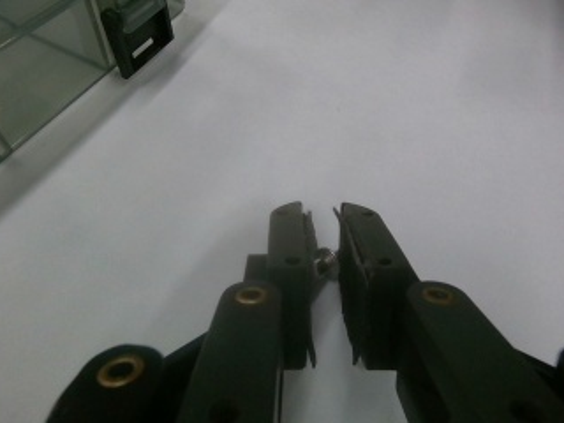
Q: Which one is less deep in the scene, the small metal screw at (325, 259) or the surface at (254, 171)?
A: The small metal screw at (325, 259).
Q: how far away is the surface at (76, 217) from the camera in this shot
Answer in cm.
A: Approx. 11.1 cm.
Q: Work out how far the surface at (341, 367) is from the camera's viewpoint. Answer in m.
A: Approx. 0.100 m.
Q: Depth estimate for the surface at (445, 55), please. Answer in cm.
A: Approx. 17.6 cm.
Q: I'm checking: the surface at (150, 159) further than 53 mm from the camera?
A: Yes.
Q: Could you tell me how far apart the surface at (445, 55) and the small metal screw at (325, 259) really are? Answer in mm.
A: Approx. 131 mm.
